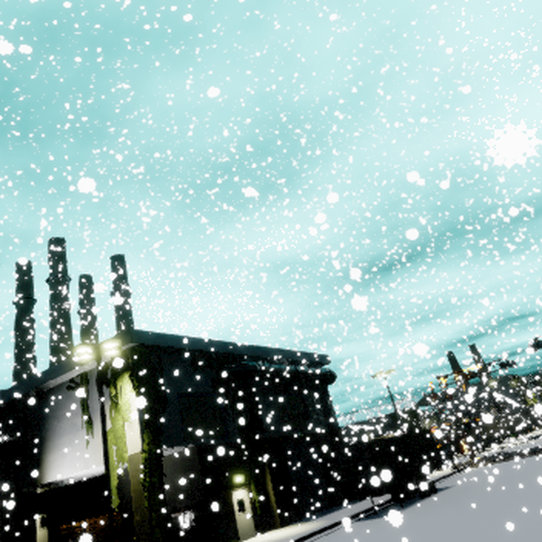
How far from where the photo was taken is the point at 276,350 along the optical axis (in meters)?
36.2

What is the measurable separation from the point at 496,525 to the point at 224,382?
17.0 meters

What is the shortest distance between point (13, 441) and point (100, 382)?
9.48m

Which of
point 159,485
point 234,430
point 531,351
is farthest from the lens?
point 234,430

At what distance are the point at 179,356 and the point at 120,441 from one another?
5.79 m

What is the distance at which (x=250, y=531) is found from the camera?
93.9 feet

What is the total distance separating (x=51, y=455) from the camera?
2794cm

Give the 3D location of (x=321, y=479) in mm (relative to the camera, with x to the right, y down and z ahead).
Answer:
(3266, 14782, 37108)

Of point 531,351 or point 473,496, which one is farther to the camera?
point 473,496

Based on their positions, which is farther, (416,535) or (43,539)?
(43,539)

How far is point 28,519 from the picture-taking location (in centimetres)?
2787

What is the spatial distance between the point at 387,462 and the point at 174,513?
11.9 meters

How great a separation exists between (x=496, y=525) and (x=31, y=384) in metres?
24.2

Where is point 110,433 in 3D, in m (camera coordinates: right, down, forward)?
(-8.46, 8.37, 25.68)

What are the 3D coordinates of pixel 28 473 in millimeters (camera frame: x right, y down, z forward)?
(-14250, 11759, 28725)

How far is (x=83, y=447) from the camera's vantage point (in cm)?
2659

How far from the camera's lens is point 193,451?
26975 millimetres

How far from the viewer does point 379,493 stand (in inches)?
1101

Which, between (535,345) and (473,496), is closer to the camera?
(473,496)

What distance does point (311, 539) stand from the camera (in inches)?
950

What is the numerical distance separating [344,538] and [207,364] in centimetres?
1213

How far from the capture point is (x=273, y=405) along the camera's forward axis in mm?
35208

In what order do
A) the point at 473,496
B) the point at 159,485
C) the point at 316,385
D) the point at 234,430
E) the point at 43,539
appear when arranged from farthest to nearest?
the point at 316,385 → the point at 43,539 → the point at 234,430 → the point at 473,496 → the point at 159,485
